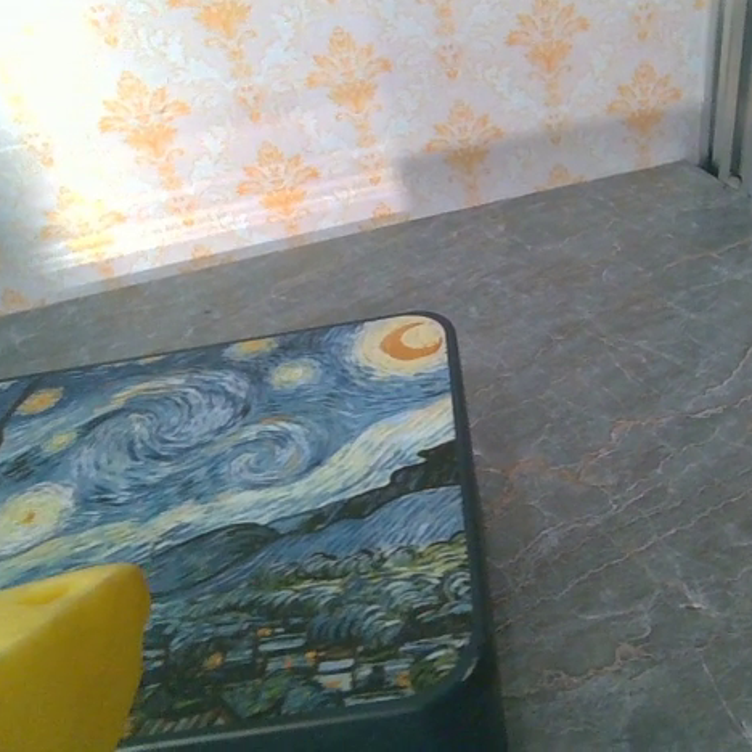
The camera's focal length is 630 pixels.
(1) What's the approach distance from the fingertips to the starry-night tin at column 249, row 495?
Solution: 5.7 centimetres
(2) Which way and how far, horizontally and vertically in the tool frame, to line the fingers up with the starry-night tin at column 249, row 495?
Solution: left: 5.4 centimetres, then down: 2.6 centimetres
